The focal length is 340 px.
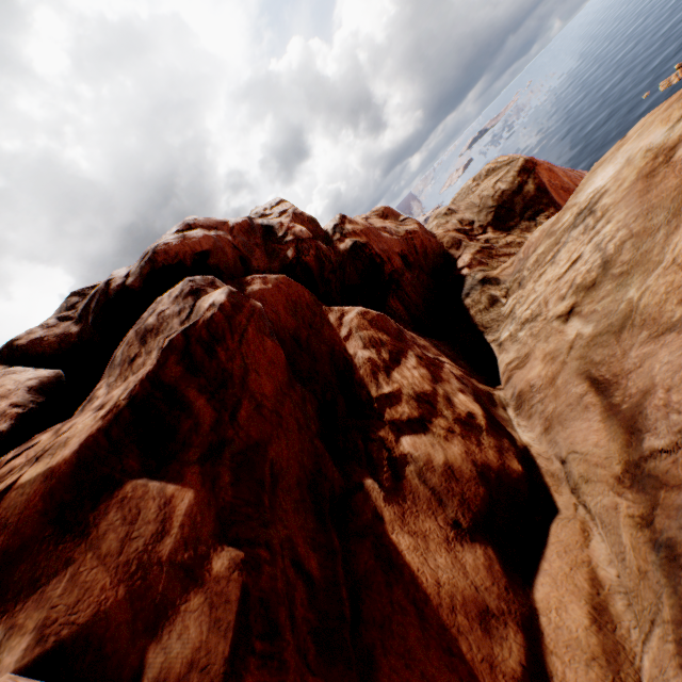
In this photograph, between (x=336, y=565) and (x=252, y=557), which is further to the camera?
(x=336, y=565)

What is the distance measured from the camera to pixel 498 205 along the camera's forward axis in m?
19.8

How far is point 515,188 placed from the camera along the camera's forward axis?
63.2ft

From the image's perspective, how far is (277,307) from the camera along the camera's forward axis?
984cm

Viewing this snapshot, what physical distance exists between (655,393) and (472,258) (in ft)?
42.0

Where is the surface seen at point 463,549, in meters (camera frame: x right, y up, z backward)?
(2.05, -3.50, -5.72)

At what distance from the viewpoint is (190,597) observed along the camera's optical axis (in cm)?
366

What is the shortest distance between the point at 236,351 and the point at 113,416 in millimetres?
2351

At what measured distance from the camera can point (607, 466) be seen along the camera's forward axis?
577 centimetres

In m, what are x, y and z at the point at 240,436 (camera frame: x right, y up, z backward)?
(-1.77, -1.68, -6.00)

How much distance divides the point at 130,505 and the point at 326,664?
3.08 metres

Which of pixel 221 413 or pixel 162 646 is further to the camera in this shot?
pixel 221 413

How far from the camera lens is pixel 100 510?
411 cm

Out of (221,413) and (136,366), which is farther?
(136,366)

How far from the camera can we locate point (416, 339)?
11359 millimetres

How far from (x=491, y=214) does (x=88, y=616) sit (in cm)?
2241

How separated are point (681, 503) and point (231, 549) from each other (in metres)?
5.81

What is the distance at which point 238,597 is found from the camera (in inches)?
150

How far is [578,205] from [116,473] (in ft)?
44.3

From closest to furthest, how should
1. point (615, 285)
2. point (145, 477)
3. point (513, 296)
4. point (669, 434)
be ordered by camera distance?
point (145, 477)
point (669, 434)
point (615, 285)
point (513, 296)

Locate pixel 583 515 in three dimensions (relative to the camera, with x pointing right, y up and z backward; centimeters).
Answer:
(427, -307, -601)

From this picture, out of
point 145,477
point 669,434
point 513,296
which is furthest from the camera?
point 513,296

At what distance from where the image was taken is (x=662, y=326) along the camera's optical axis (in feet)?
19.4
